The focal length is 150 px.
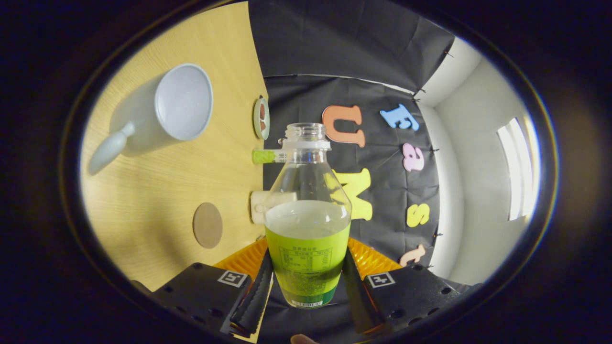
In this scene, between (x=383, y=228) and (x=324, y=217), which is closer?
(x=324, y=217)

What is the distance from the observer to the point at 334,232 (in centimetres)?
9.2

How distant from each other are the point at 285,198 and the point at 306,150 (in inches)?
1.54

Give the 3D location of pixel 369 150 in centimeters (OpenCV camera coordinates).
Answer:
(37.2, -18.0, 91.2)

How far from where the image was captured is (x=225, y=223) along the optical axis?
15.30 inches

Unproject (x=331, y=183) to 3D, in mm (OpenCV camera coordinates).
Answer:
(14, 7, 104)

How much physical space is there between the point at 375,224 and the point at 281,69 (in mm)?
1329

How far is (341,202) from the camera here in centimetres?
10.2

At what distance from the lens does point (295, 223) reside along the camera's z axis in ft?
0.303

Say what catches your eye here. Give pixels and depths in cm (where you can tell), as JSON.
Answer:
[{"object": "round brown coaster", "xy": [207, 225], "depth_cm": 28.9}, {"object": "white cup", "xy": [164, 112]}, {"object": "green-capped tube", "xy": [265, 156], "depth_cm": 58.3}, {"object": "bottle", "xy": [307, 224], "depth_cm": 9.1}, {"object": "cream-coloured block", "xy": [261, 207]}, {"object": "wooden table", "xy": [158, 200]}]

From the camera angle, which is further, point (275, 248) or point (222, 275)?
point (275, 248)

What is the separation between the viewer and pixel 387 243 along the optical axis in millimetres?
826

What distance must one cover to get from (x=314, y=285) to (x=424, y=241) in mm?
1322

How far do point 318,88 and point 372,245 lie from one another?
4.036ft

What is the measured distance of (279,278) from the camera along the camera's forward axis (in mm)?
107

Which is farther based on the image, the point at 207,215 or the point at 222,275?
the point at 207,215

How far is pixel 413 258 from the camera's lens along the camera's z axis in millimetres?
820

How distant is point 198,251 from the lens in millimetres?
217
